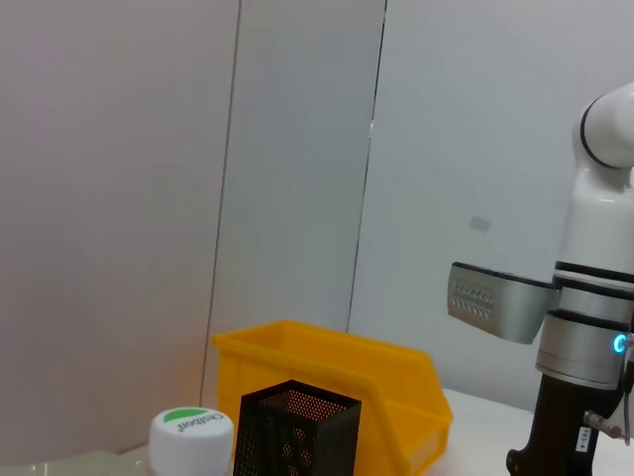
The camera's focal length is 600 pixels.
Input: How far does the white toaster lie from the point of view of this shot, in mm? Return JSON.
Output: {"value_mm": null}
Input: is the spot at pixel column 220, row 151 behind the green-marked cap depth-wise
Return JSON.
Output: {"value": true}
Input: Give a pixel on the yellow bin, and its distance along the optical axis in mm. Return JSON.
Output: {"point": [337, 372], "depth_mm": 542}
